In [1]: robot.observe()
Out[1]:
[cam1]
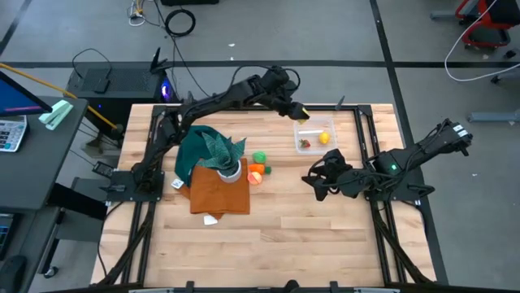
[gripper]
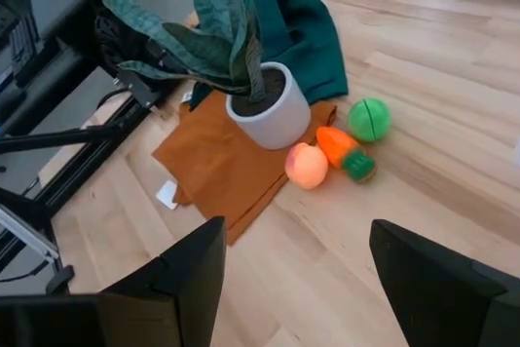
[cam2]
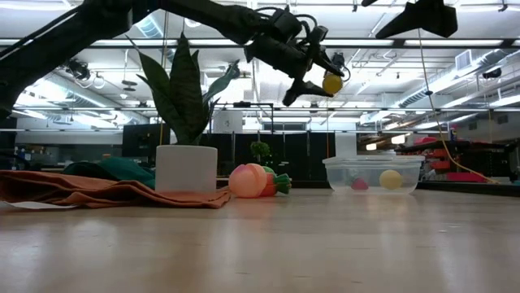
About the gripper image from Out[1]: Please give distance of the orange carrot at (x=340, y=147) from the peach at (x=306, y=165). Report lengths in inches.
1.7
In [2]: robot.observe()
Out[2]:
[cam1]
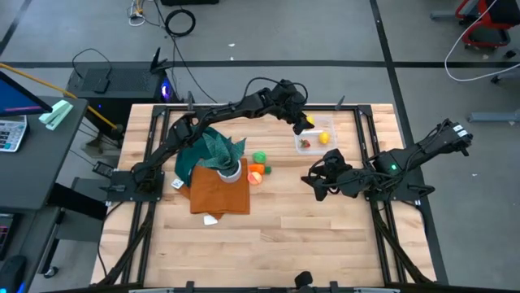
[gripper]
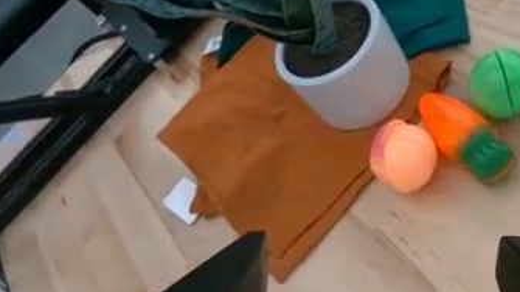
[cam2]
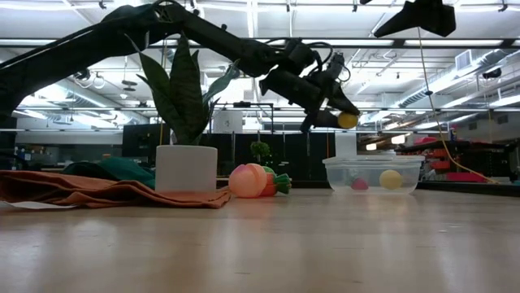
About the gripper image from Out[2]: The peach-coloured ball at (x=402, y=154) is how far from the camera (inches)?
14.3
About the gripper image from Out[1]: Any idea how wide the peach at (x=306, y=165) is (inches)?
2.1
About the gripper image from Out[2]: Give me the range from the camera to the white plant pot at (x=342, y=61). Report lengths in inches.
15.6
